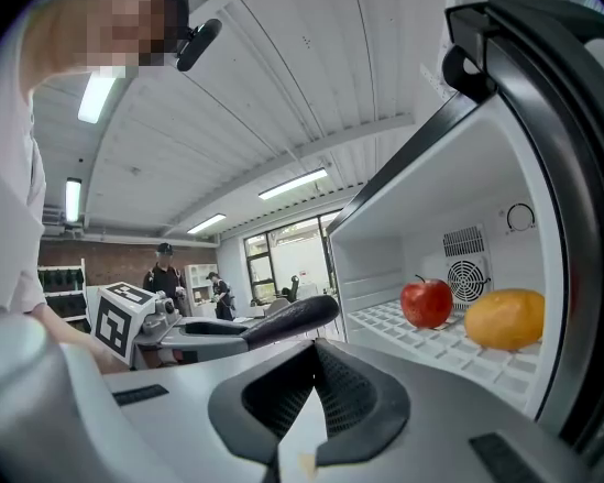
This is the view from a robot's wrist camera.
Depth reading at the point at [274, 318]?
Estimated at 0.6ft.
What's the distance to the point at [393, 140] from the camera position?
7.3ft from the camera.
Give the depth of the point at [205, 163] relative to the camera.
7.1ft or so.
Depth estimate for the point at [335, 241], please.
Estimated at 1.3ft.
